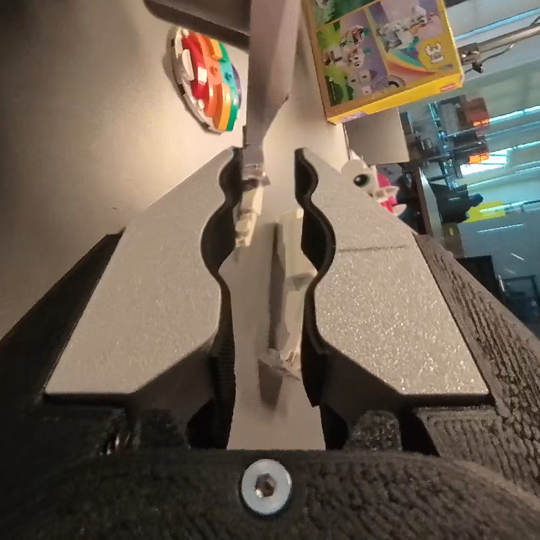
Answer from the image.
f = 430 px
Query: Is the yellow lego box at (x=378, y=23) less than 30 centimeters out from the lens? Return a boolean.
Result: false
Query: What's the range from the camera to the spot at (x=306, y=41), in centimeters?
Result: roughly 43.0 centimeters
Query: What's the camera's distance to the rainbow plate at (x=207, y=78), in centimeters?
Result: roughly 21.1 centimeters
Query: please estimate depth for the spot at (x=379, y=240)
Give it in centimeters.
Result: roughly 9.4 centimeters
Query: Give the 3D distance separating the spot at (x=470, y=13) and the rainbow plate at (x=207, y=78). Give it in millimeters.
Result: roughly 5236 millimeters
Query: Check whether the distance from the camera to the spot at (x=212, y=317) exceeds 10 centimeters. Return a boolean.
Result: false
